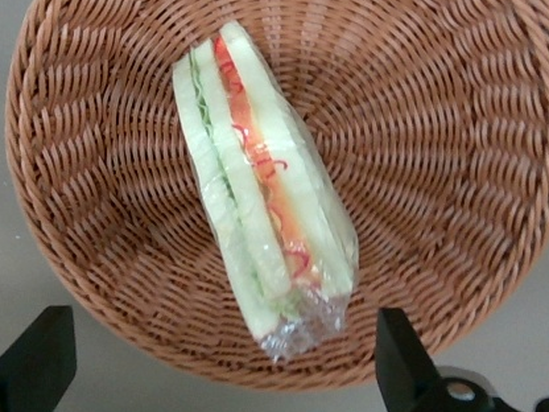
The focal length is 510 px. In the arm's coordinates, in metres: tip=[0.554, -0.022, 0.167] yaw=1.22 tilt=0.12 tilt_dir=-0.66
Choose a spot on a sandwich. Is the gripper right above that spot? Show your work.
Sandwich: at (261, 192)
Going straight down, the gripper lands at: (242, 238)
Offset right in the image ≈ 0.008 m
Offset up in the image ≈ 0.016 m
Image right, in the arm's axes = (cos(yaw), sin(yaw)) = (cos(1.22), sin(1.22)) = (0.344, 0.939)
Image up, in the arm's axes = (-sin(yaw), cos(yaw)) = (-0.939, 0.344)
Move = offset right × image right + offset up × image up = 0.008 × (0.344, 0.939) + 0.016 × (-0.939, 0.344) = (-0.012, 0.013) m
New position = tip + move = (0.554, -0.022) + (-0.012, 0.013) = (0.542, -0.009) m
Length of the move = √((-0.012)² + 0.013²) = 0.018 m
Lined up (within 0.02 m)? 0.018 < 0.02, so yes
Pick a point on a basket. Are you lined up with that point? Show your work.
Basket: at (437, 90)
Going straight down, the gripper lands at: (242, 238)
Offset right in the image ≈ 0.105 m
Offset up in the image ≈ 0.048 m
Image right, in the arm's axes = (cos(yaw), sin(yaw)) = (cos(1.22), sin(1.22)) = (0.344, 0.939)
Image up, in the arm's axes = (-sin(yaw), cos(yaw)) = (-0.939, 0.344)
Move = offset right × image right + offset up × image up = 0.105 × (0.344, 0.939) + 0.048 × (-0.939, 0.344) = (-0.009, 0.115) m
New position = tip + move = (0.554, -0.022) + (-0.009, 0.115) = (0.545, 0.093) m
Length of the move = √((-0.009)² + 0.115²) = 0.115 m
Lined up (within 0.02 m)? 0.115 ≥ 0.02, so no
